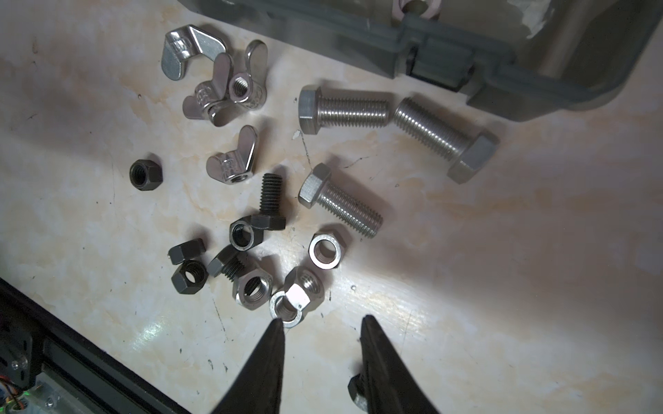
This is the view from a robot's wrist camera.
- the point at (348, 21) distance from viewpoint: 98 millimetres
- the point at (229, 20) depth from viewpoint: 155 millimetres
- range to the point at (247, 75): 146 millimetres
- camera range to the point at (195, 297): 190 millimetres
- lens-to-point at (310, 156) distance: 155 millimetres
